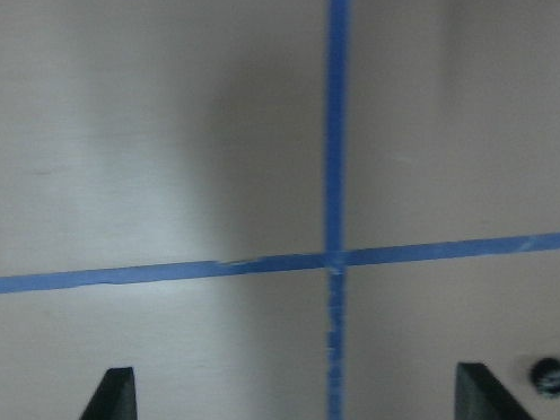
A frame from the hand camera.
Prompt: What's the distance between the point at [265, 311] and the point at [387, 192]? Answer in cm. Roughly is fine. Format: JSON
Response: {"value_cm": 9}

Prompt: What's the distance between the point at [448, 84] and the point at [212, 45]? Answer in cm. Roughly is fine. Format: JSON
Response: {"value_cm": 12}

Prompt: What's the distance between the point at [211, 330] and the point at [535, 171]? Answer in cm. Roughly is fine. Format: JSON
Response: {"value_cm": 19}

Prompt: does the camera sit more than 10 centimetres from the point at [448, 84]
Format: JSON
Response: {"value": true}

Prompt: Estimate the camera's range to the point at [211, 330]. Answer in cm. Roughly is fine. Format: JSON
Response: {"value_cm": 30}

Prompt: I'd like the distance from the camera to the point at [265, 311]. Answer in cm. Roughly is fine. Format: JSON
Response: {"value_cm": 30}

Prompt: What's the depth to the point at [535, 171]? Answer in cm. Roughly is fine. Format: JSON
Response: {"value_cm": 28}

